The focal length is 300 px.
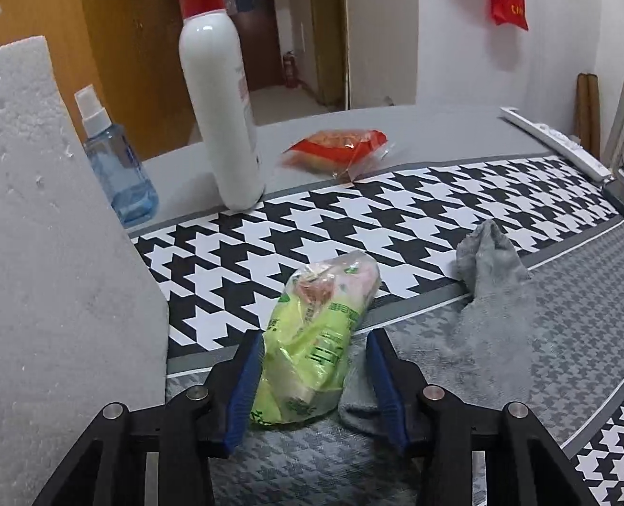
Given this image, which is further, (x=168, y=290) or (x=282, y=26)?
(x=282, y=26)

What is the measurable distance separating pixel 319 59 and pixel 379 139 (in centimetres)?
253.3

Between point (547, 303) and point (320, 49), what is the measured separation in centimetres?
267.9

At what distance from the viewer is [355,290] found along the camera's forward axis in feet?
0.400

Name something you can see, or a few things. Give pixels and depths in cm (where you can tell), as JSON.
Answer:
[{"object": "grey sock", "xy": [470, 315], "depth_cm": 11.6}, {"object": "white foam block", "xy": [25, 263]}, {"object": "red snack pack", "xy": [341, 148], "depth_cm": 23.1}, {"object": "white pump bottle", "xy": [221, 110], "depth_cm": 16.1}, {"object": "green plastic snack packet", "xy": [317, 344], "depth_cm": 10.4}, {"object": "blue spray bottle", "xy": [116, 167], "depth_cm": 19.6}]

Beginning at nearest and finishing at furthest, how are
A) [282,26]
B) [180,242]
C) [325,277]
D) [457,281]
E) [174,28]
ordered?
[325,277]
[457,281]
[180,242]
[174,28]
[282,26]

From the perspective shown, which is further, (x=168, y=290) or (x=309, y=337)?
(x=168, y=290)

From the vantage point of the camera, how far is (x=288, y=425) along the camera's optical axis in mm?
113

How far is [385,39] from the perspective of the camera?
3.686 ft

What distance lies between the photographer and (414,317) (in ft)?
0.475

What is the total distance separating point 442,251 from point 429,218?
0.033 m

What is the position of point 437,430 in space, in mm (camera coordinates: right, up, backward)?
(31, -44, -59)

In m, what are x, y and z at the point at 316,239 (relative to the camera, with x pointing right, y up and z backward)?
(0.003, 0.009, -0.190)

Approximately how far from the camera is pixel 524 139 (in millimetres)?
293

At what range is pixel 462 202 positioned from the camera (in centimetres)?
20.5

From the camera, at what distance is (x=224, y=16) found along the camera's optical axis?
0.135 m

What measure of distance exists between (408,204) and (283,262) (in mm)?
103

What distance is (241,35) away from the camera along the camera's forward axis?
266.9 cm
